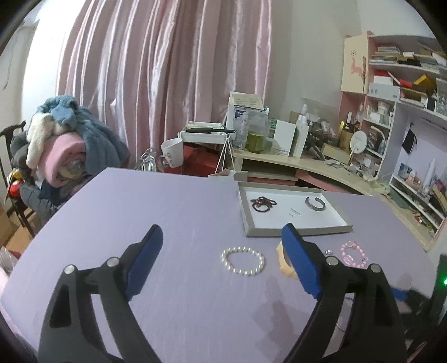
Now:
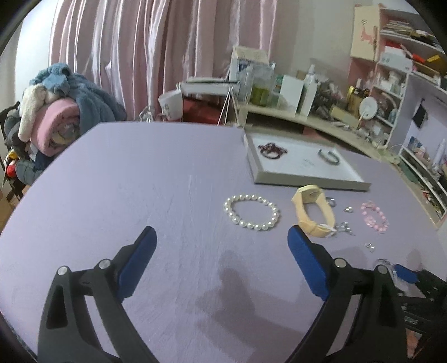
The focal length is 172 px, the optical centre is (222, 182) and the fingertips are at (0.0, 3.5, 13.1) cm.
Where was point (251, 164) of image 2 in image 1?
[243, 219]
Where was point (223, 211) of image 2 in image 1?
[220, 262]
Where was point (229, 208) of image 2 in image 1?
[225, 258]
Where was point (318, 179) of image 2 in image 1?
[302, 229]
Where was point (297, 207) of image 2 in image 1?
[280, 255]
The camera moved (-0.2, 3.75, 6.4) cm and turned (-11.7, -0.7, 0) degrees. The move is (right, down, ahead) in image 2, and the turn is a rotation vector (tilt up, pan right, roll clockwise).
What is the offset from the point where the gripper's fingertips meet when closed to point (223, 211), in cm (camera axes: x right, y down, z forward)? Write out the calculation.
Same point in image 1: (220, 262)
Lens distortion: too large to triangulate
Depth ≈ 22.6 cm
Right of the camera = (x − centre x) × depth ÷ focal length = (223 − 222) × 22.6 ÷ 172 = 0.1 cm
Down from the camera = (y − centre y) × depth ÷ focal length = (211 − 182) × 22.6 ÷ 172 = 3.8 cm
From the fingertips = (right, down, depth) − fingertips = (0.1, 3.8, 22.6) − (0.0, 3.5, 13.1) = (0.1, 0.3, 9.5) cm
Between the fingers? no
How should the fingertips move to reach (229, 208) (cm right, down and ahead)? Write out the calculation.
Same point in image 1: (225, 258)
Lens distortion: too large to triangulate
Depth ≈ 22.6 cm
Right of the camera = (x − centre x) × depth ÷ focal length = (229 − 222) × 22.6 ÷ 172 = 0.9 cm
Down from the camera = (y − centre y) × depth ÷ focal length = (208 − 182) × 22.6 ÷ 172 = 3.4 cm
From the fingertips = (right, down, depth) − fingertips = (0.9, 3.4, 22.6) − (0.0, 3.5, 13.1) = (0.9, -0.1, 9.5) cm
Between the fingers? no
